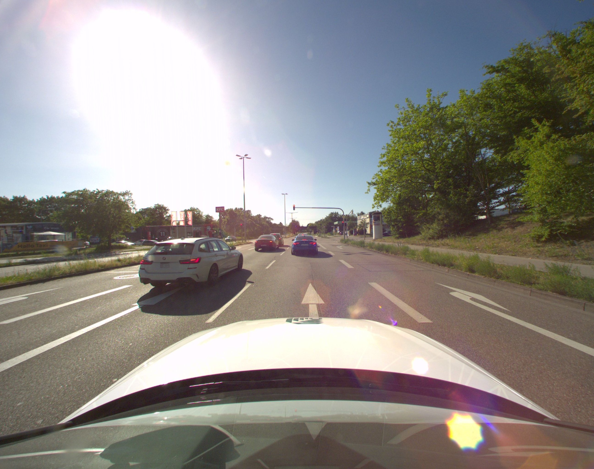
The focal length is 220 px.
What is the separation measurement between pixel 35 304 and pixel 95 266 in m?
5.57

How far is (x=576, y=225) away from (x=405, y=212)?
13.9 meters

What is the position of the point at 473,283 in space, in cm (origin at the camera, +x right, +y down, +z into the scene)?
(514, 147, 664)

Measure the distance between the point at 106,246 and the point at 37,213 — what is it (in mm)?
66032

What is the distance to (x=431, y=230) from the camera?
741 inches

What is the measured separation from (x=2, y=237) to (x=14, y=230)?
229 cm

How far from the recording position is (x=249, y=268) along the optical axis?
10050mm

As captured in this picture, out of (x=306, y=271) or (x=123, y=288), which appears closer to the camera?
(x=123, y=288)

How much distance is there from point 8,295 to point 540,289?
1350cm

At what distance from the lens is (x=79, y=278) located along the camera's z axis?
8.52 m

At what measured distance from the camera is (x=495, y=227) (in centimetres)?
1494

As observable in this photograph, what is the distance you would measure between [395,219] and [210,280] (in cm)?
2354

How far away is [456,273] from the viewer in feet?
26.2

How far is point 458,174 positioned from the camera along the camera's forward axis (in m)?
20.6

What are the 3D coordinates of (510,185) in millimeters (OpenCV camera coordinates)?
(17374, -3924, 18452)

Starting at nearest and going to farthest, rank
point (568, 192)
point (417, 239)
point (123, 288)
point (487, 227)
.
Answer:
1. point (123, 288)
2. point (568, 192)
3. point (487, 227)
4. point (417, 239)

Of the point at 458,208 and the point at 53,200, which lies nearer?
the point at 458,208

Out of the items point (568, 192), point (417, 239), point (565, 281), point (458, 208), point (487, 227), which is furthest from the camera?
point (417, 239)

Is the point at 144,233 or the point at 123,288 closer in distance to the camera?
the point at 123,288

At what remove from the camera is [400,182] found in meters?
23.1

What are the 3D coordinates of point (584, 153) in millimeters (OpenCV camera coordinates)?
(12297, -3433, 9650)

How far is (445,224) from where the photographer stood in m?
18.1

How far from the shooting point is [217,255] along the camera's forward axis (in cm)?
710
